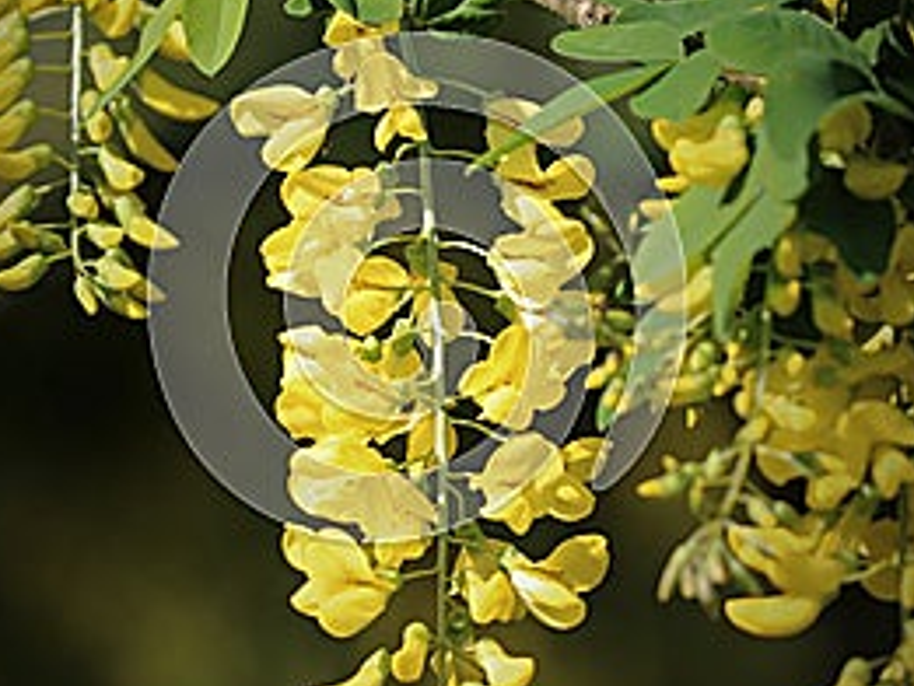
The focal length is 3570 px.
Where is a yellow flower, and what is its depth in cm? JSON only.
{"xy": [358, 491], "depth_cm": 78.8}
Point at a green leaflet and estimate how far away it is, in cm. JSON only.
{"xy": [779, 40], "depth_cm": 74.2}
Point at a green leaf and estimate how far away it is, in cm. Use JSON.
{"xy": [702, 8], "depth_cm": 78.0}
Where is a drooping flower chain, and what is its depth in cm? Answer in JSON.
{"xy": [421, 428], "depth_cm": 79.6}
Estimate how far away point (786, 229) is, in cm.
73.9
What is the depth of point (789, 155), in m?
0.711
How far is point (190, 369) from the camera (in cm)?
94.0
